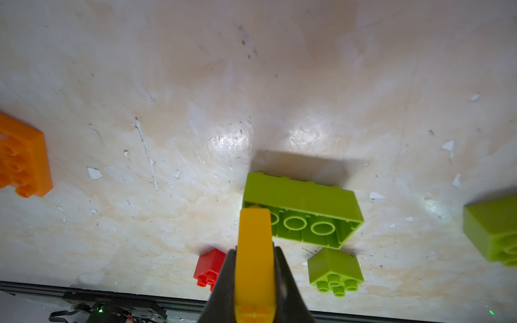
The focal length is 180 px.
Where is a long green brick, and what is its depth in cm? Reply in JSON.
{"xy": [316, 216], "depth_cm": 10.4}
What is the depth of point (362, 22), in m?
0.07
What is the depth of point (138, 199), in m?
0.15
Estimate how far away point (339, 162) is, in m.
0.10
